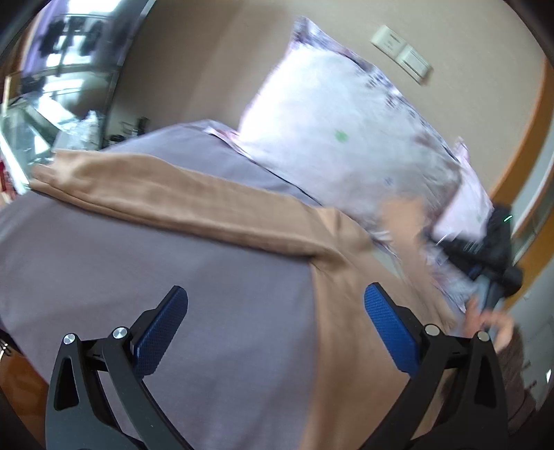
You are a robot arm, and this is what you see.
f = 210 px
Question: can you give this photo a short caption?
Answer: tan garment spread on a bed

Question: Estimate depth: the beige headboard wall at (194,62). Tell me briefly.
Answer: The range from the camera to the beige headboard wall at (194,62) is 482mm.

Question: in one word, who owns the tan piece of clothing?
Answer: unknown

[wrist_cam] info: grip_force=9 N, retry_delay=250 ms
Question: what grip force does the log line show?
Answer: the log line shows a grip force of 9 N.

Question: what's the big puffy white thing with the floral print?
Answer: a pillow

